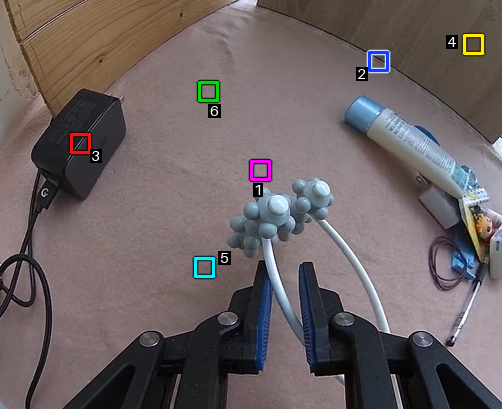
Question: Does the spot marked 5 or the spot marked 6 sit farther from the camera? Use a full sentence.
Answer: Out of the spot marked 5 and the spot marked 6, the one further from the camera is the spot marked 6.

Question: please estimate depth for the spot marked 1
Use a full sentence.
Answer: The range from the camera to the spot marked 1 is 7.5 in.

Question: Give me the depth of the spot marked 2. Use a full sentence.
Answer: Relative to the camera, the spot marked 2 sits at a depth of 13.3 in.

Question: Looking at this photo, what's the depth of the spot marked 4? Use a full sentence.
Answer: Measured from the camera, the spot marked 4 is 9.4 in away.

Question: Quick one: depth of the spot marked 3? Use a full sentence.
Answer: The range from the camera to the spot marked 3 is 5.0 in.

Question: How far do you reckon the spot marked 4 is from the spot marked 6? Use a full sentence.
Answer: The spot marked 4 and the spot marked 6 sit about 17.2 in from each other.

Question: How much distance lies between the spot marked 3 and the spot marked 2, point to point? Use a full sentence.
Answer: From the spot marked 3 to the spot marked 2 it is 16.8 in.

